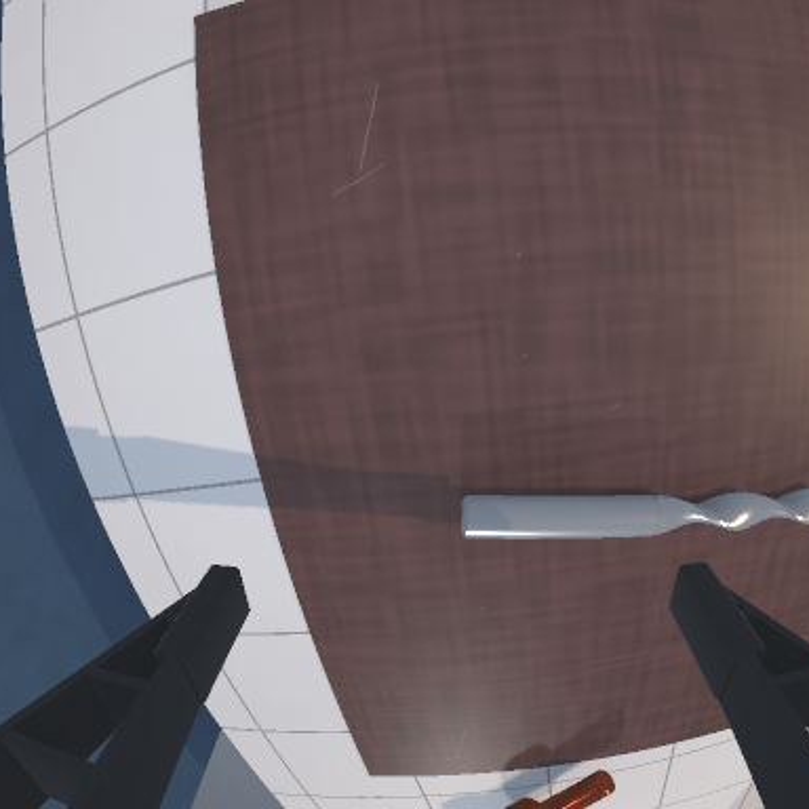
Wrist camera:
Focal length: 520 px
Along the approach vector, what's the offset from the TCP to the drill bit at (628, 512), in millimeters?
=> Along the gripper's pointing direction, the drill bit at (628, 512) lies ahead of the fingertips by 28 millimeters.
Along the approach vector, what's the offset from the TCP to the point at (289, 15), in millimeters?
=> Along the gripper's pointing direction, the point at (289, 15) lies ahead of the fingertips by 34 millimeters.
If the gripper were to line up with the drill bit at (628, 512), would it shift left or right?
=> Relative to the end effector, the drill bit at (628, 512) falls on the right.
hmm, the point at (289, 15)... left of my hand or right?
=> To center on the point at (289, 15), the arm must translate left.
